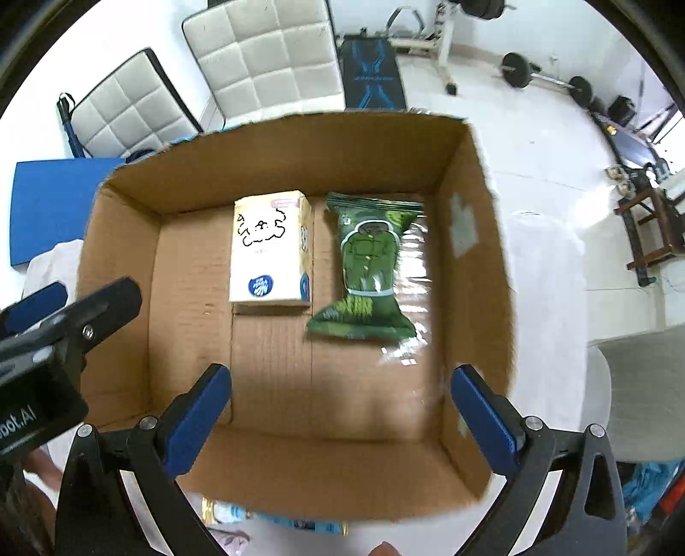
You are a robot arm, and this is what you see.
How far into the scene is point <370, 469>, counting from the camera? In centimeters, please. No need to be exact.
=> 16 cm
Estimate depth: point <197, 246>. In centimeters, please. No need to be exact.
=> 25 cm
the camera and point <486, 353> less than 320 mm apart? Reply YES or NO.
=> YES
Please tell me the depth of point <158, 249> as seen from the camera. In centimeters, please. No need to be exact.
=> 26 cm
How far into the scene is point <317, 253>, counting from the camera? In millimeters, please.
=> 239 mm
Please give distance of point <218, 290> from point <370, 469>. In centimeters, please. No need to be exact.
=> 21 cm
